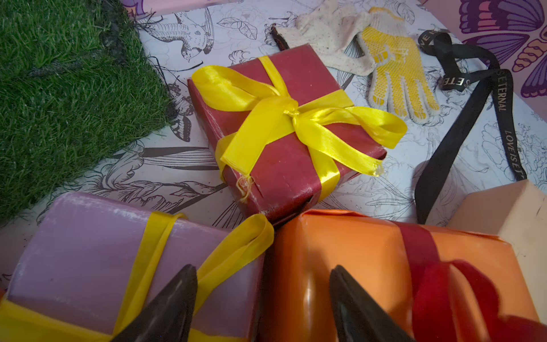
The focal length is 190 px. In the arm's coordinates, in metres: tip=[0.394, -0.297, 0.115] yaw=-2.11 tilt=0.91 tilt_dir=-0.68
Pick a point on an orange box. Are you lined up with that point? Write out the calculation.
Orange box: pixel (355, 251)
Going straight down, the gripper lands at: (257, 273)
Error right in the picture: about 0.047 m
Error up in the picture: about 0.011 m
Picture right, in the arm's axes = (cos(yaw), sin(yaw)) = (cos(-2.11), sin(-2.11)) = (-0.513, -0.858)
Picture up, in the arm's axes = (-sin(yaw), cos(yaw)) = (0.858, -0.513)
Move = error right * picture right + error up * picture up = 0.047 * (-0.513, -0.858) + 0.011 * (0.858, -0.513) = (-0.015, -0.046) m
Goal = tip + move = (0.394, -0.297) + (-0.015, -0.046) = (0.379, -0.343) m
Length of the move = sqrt((-0.015)^2 + (-0.046)^2) = 0.048 m
Lined up (within 0.02 m)? 0.048 >= 0.02, so no
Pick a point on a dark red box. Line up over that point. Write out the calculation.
Dark red box: pixel (290, 113)
Going straight down, the gripper lands at: (257, 273)
Error right in the picture: about 0.024 m
Error up in the picture: about 0.109 m
Picture right, in the arm's axes = (cos(yaw), sin(yaw)) = (cos(-2.11), sin(-2.11)) = (-0.513, -0.858)
Picture up, in the arm's axes = (-sin(yaw), cos(yaw)) = (0.858, -0.513)
Move = error right * picture right + error up * picture up = 0.024 * (-0.513, -0.858) + 0.109 * (0.858, -0.513) = (0.081, -0.077) m
Goal = tip + move = (0.394, -0.297) + (0.081, -0.077) = (0.475, -0.374) m
Length of the move = sqrt(0.081^2 + (-0.077)^2) = 0.112 m
Lined up to begin with (within 0.02 m)? 0.112 >= 0.02, so no
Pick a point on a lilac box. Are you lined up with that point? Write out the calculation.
Lilac box: pixel (82, 251)
Going straight down, the gripper lands at: (257, 273)
Error right in the picture: about -0.098 m
Error up in the picture: about 0.011 m
Picture right, in the arm's axes = (cos(yaw), sin(yaw)) = (cos(-2.11), sin(-2.11)) = (-0.513, -0.858)
Picture up, in the arm's axes = (-sin(yaw), cos(yaw)) = (0.858, -0.513)
Move = error right * picture right + error up * picture up = -0.098 * (-0.513, -0.858) + 0.011 * (0.858, -0.513) = (0.060, 0.078) m
Goal = tip + move = (0.394, -0.297) + (0.060, 0.078) = (0.454, -0.219) m
Length of the move = sqrt(0.060^2 + 0.078^2) = 0.098 m
Lined up (within 0.02 m)? 0.098 >= 0.02, so no
